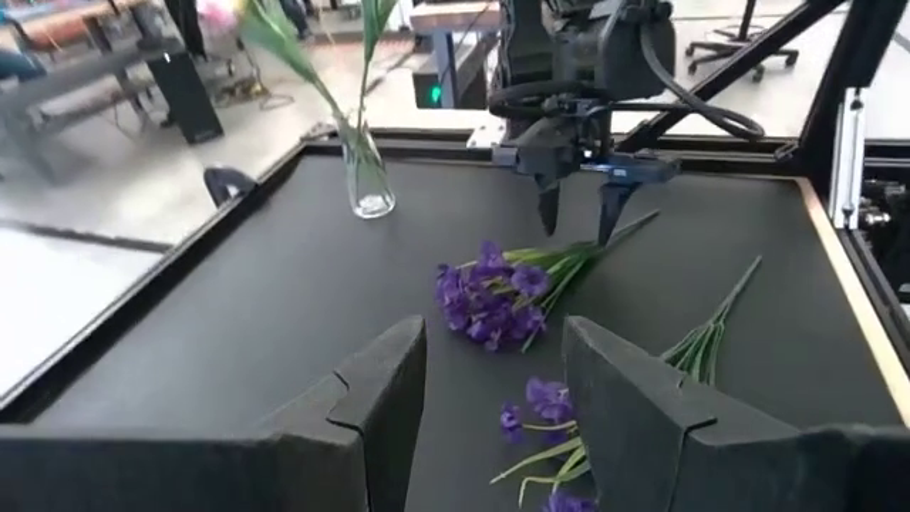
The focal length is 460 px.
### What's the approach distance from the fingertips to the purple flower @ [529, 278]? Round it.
Around 11 in to go.

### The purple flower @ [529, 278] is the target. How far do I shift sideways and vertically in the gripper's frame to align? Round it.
Shift 2 in right and 4 in down.

